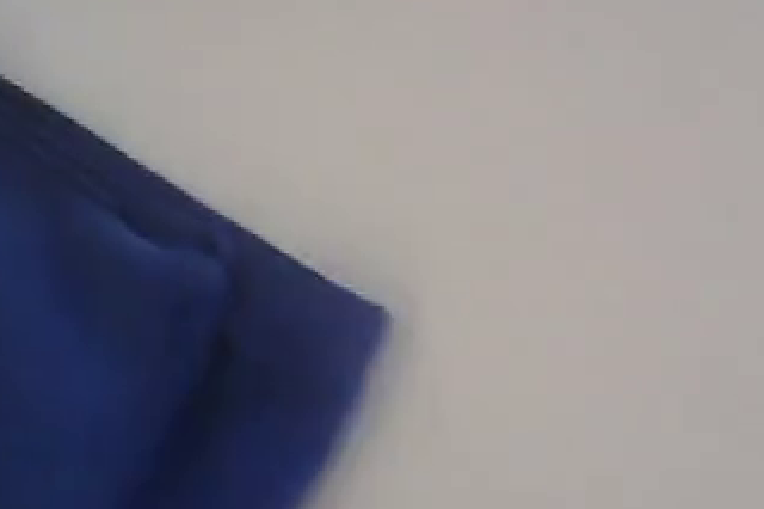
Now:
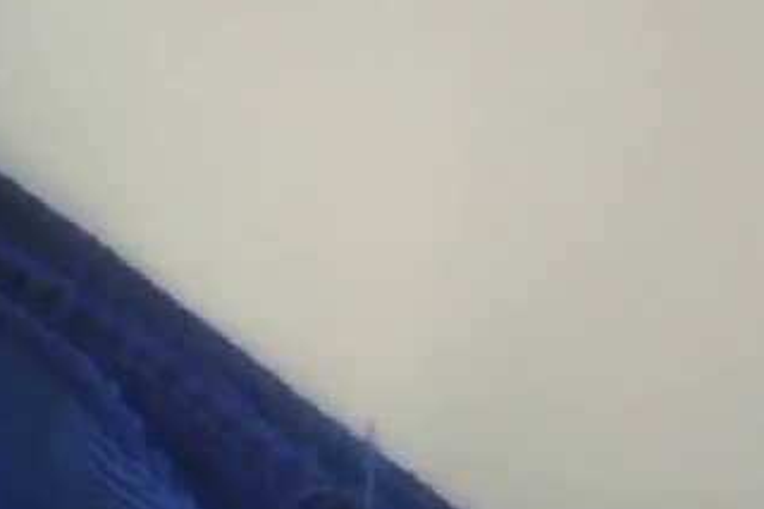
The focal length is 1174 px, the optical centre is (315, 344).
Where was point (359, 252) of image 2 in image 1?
[225, 136]
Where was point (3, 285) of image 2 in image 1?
[55, 160]
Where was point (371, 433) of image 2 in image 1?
[230, 217]
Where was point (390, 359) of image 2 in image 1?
[239, 183]
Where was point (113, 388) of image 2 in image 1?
[108, 201]
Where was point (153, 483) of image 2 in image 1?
[127, 240]
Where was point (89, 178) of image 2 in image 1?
[97, 112]
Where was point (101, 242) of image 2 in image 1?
[103, 141]
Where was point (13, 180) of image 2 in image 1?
[59, 114]
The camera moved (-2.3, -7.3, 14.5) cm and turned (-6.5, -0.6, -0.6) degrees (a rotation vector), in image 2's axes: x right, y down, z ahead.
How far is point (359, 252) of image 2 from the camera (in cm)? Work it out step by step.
In image 1: (225, 136)
Lens distortion: small
With the camera's turn undone = (225, 136) rotated by (6.5, 0.6, 0.6) degrees = (238, -5)
Disparity in y = -5 − 252 = -257 px
Pixels from centre = -5 − 344 = -349 px
Depth = (focal length × move down − pixels from centre × move ahead) ÷ disparity = (1174 × (-7.3) − (-349) × 14.5) ÷ (-257) = (-8570.2 − (-5060.5)) ÷ (-257) = -3509.7 ÷ (-257) = 13.7 cm
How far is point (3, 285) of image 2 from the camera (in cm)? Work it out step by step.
In image 1: (55, 160)
Lens distortion: small
With the camera's turn undone = (55, 160) rotated by (6.5, 0.6, 0.6) degrees = (64, 18)
Disparity in y = 18 − 285 = -267 px
Pixels from centre = 18 − 344 = -326 px
Depth = (focal length × move down − pixels from centre × move ahead) ÷ disparity = (1174 × (-7.3) − (-326) × 14.5) ÷ (-267) = (-8570.2 − (-4727)) ÷ (-267) = -3843.2 ÷ (-267) = 14.4 cm
